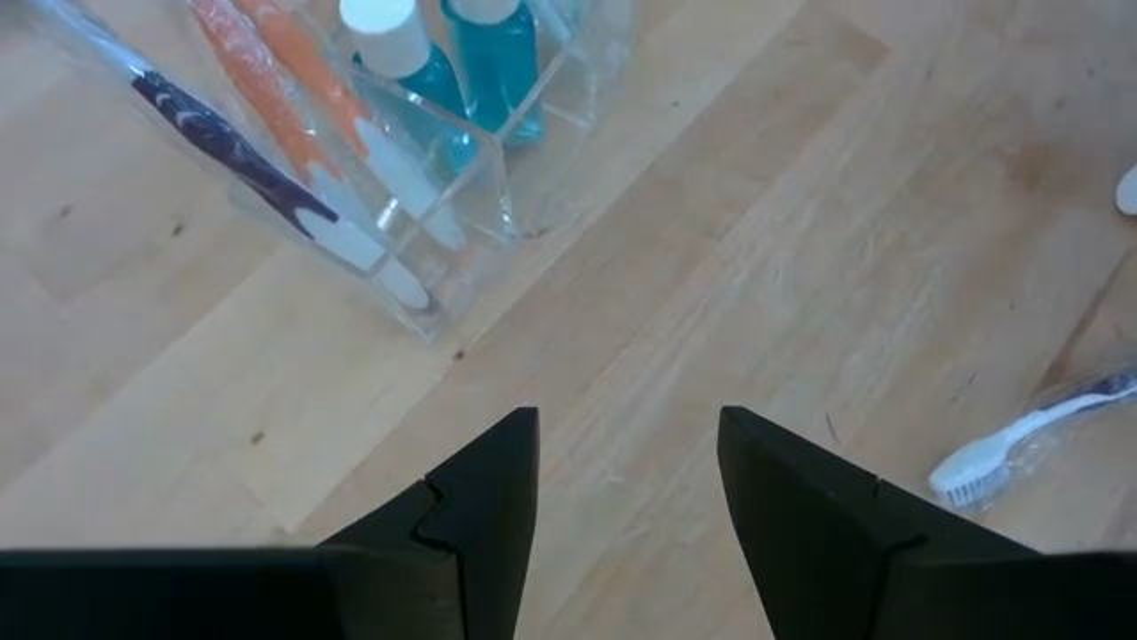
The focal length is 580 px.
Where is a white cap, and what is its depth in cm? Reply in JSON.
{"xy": [381, 38], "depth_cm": 16.8}
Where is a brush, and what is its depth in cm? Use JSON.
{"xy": [969, 477], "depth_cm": 21.7}
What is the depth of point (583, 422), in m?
0.230
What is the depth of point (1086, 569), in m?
0.038
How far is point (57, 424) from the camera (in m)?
0.224
